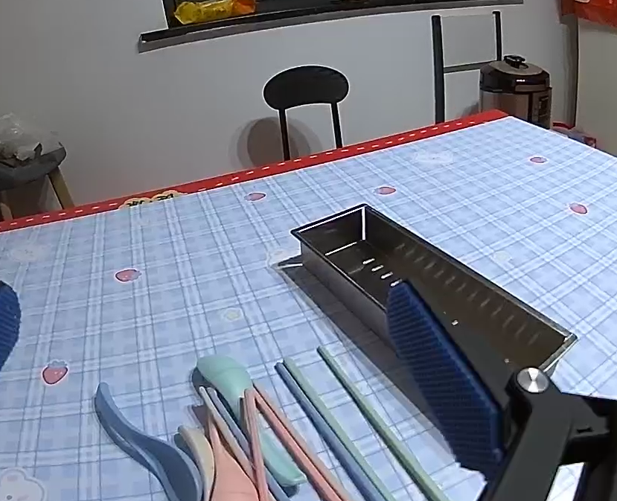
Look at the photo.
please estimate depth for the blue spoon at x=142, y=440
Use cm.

~29 cm.

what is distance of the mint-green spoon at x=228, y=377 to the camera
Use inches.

~13 in.

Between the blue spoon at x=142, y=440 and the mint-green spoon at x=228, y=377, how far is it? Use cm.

~8 cm.

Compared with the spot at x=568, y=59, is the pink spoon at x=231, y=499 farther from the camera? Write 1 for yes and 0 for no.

0

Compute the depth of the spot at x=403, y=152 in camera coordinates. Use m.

~0.75 m.

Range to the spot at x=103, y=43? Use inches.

~45 in.

